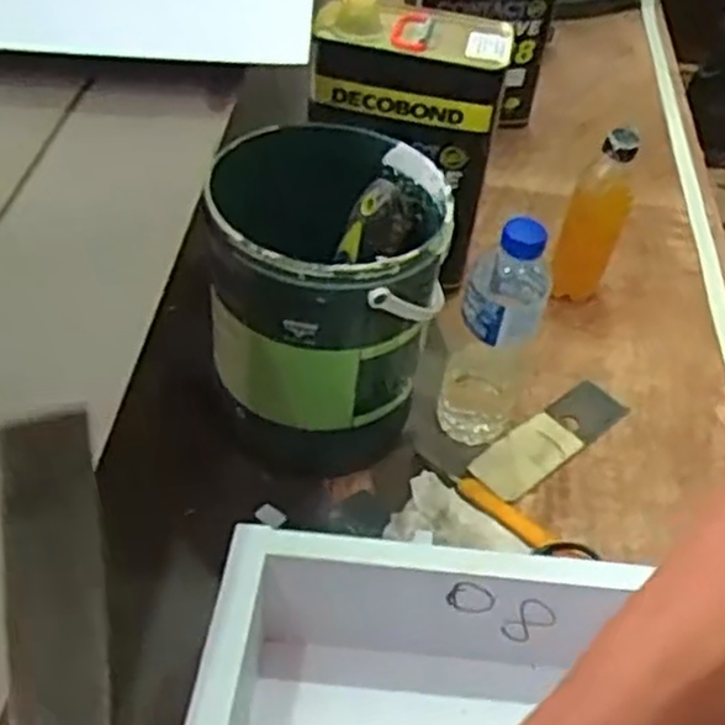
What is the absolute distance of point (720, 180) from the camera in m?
1.71

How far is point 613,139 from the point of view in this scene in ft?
2.57

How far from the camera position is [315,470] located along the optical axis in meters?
0.72

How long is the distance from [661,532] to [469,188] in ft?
1.15

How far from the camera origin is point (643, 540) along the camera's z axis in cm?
69.3

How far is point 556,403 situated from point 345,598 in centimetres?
30.0

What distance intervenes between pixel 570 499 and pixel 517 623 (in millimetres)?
186

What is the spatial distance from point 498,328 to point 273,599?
0.26 meters

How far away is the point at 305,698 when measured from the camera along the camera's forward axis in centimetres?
56.4

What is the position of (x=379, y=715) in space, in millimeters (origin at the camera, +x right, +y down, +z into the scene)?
(11, 229, 565)

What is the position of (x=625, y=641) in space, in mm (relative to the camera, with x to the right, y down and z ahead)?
(91, 97, 299)

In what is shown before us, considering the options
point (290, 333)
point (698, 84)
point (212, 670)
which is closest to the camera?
point (212, 670)

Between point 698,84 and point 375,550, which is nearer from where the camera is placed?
point 375,550

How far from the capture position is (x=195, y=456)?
2.240ft

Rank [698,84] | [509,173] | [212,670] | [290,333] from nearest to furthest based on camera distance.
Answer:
[212,670], [290,333], [509,173], [698,84]

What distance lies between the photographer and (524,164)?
1.10 meters

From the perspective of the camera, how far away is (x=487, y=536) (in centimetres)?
64.9

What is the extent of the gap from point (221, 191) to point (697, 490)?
474mm

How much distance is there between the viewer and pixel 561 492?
72.6 centimetres

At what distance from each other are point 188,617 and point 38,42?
1225mm

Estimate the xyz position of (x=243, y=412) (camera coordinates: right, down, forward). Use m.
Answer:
(-0.094, 0.039, 0.691)

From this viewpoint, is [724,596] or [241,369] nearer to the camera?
[724,596]

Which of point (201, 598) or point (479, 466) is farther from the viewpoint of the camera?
point (479, 466)
